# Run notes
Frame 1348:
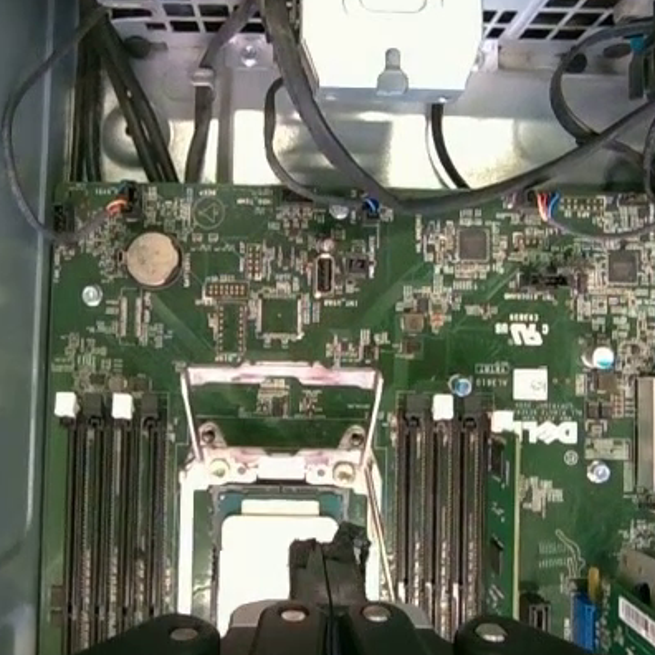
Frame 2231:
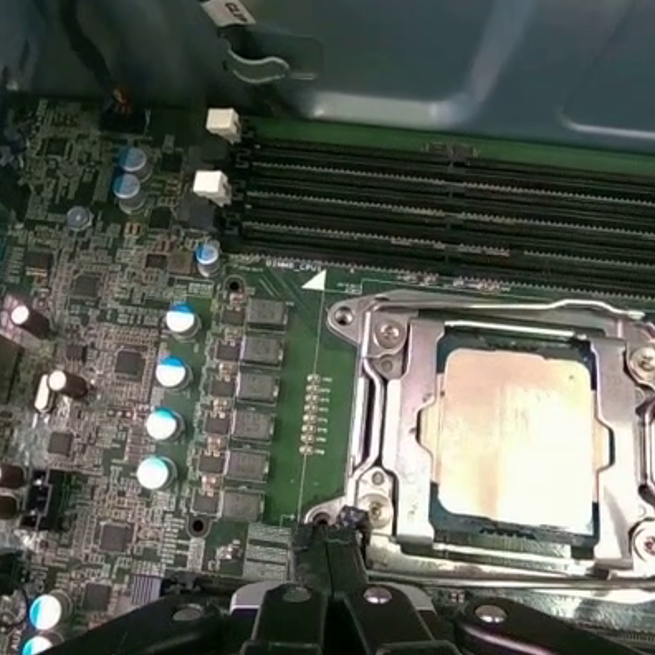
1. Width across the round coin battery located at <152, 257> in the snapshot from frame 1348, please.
Around 2.2 centimetres.
